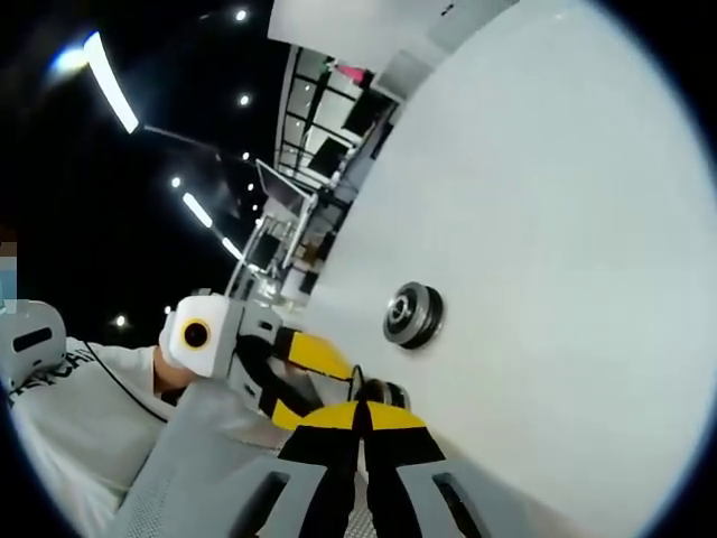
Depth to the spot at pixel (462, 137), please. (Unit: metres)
It's roughly 0.21 metres from the lens.
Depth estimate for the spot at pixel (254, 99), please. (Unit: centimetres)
It's about 237 centimetres away.
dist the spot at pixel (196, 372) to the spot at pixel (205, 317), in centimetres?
Around 5 centimetres, point to point.
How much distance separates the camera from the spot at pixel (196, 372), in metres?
Roughly 0.17 metres.
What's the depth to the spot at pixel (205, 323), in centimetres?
It's about 17 centimetres away.
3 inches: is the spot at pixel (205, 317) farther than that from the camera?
Yes.
